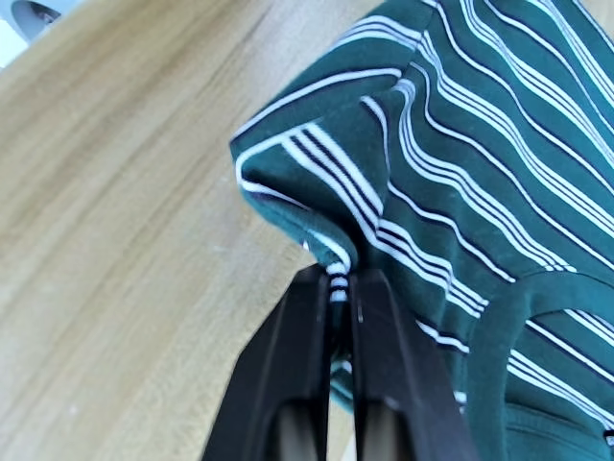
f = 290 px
Report the depth value at the spot at pixel x=237, y=154. I need it in centimetres.
Answer: 9.4 cm.
i need the depth for the spot at pixel x=543, y=19
I need it in centimetres.
Answer: 15.5 cm.
Could you estimate how far the spot at pixel x=382, y=201 is from the camera? I need it in centimetres.
Answer: 10.0 cm.
Which is the more distant of the spot at pixel x=463, y=71 and the spot at pixel x=323, y=249?
Answer: The spot at pixel x=463, y=71.
